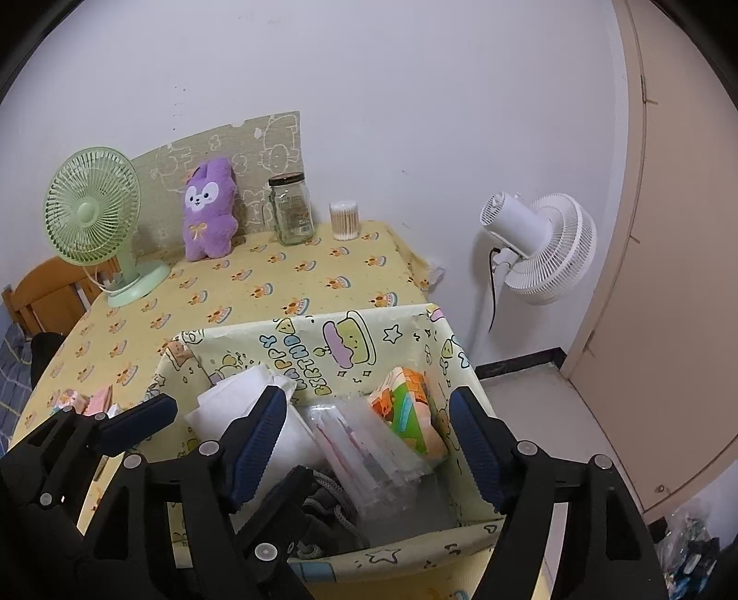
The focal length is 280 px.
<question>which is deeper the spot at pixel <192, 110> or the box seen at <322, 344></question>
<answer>spot at pixel <192, 110></answer>
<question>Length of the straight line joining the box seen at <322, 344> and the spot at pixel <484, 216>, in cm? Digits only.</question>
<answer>55</answer>
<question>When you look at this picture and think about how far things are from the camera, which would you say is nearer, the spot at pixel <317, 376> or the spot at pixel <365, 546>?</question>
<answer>spot at pixel <365, 546></answer>
